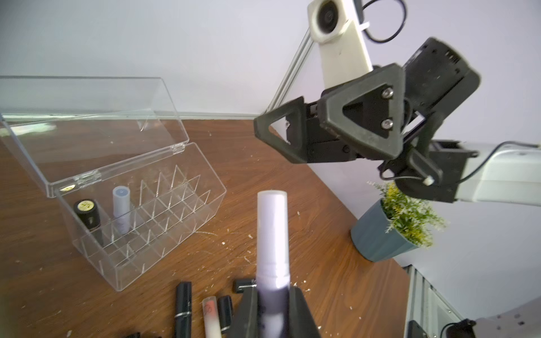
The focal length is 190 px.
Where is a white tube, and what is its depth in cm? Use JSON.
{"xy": [273, 278], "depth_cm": 8.3}
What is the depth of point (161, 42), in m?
0.397
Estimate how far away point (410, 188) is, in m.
0.231
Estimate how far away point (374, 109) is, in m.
0.151
